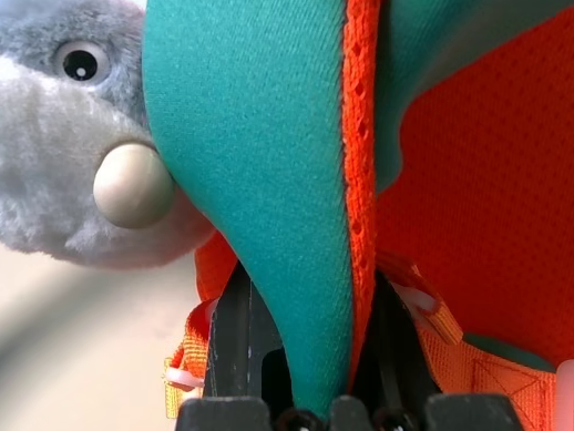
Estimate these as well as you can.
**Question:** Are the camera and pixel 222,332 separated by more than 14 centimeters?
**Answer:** No.

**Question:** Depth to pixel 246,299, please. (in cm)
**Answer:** 9.1 centimeters.

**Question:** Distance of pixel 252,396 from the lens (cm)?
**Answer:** 7.3 centimeters.

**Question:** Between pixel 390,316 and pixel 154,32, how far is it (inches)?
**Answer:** 2.7 inches.

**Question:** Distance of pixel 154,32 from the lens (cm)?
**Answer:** 7.4 centimeters.

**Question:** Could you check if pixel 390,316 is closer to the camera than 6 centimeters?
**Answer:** No.

